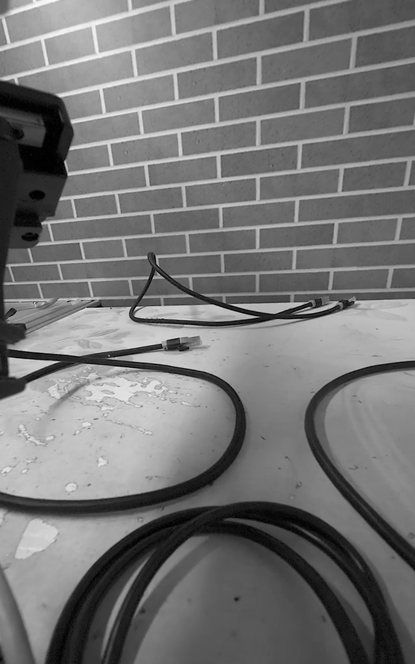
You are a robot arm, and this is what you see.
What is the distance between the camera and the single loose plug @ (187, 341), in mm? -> About 359 millimetres
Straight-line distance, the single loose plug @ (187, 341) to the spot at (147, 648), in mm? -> About 280 millimetres
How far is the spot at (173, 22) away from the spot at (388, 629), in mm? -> About 721 millimetres
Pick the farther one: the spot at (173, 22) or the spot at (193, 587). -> The spot at (173, 22)
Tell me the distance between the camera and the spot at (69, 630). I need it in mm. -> About 98 millimetres
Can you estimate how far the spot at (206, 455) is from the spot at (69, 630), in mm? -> About 105 millimetres
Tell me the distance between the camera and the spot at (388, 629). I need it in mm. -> About 97 millimetres
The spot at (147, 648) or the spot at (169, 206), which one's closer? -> The spot at (147, 648)
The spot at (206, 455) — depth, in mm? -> About 189 millimetres
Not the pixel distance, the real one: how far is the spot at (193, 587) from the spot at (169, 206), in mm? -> About 598 millimetres
